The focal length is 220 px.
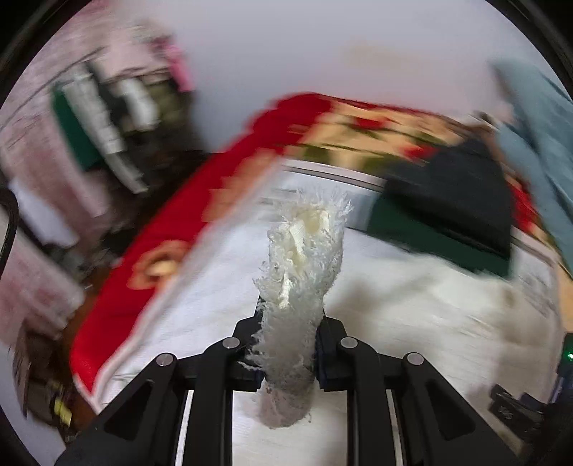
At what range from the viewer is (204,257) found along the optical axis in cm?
42.7

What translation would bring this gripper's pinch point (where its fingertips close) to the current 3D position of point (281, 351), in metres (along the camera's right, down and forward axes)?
(-0.003, 0.009, -0.052)

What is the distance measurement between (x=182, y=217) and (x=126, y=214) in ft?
3.55

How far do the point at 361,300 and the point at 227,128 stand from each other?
4.677 feet

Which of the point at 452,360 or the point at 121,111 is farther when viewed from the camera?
the point at 121,111

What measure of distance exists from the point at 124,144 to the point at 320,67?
1.13 metres

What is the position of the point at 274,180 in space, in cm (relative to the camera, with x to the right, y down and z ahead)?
(-3.7, -14.7, 53.1)

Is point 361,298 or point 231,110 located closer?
point 361,298

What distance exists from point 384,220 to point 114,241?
1494mm

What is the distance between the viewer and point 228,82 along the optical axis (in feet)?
3.33

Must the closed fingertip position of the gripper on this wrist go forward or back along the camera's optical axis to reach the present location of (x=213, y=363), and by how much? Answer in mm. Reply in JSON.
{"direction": "back", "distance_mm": 65}

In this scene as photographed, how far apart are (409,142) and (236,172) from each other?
1.751ft

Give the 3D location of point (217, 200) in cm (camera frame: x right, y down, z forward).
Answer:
(-18.1, -9.9, 52.9)

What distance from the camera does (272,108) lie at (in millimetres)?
934

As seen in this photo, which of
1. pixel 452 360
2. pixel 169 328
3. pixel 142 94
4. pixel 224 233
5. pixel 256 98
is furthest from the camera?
pixel 256 98

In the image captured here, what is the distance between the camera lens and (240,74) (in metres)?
0.95

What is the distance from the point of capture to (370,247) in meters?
0.36

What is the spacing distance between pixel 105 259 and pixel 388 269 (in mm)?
1535

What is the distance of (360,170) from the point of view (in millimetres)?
498

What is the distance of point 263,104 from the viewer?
1.07 meters

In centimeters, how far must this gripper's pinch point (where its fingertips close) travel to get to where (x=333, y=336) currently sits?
4.9

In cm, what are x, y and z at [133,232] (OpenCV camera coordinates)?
(-96.9, -4.3, 111.3)

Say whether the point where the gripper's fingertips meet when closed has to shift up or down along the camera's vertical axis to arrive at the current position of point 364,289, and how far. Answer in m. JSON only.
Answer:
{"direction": "down", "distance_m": 0.040}

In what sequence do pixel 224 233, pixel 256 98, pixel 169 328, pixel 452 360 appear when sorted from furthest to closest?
pixel 256 98, pixel 224 233, pixel 169 328, pixel 452 360

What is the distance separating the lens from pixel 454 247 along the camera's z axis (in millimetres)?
288

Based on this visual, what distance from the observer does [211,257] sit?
16.62 inches

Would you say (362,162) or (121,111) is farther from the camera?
(121,111)
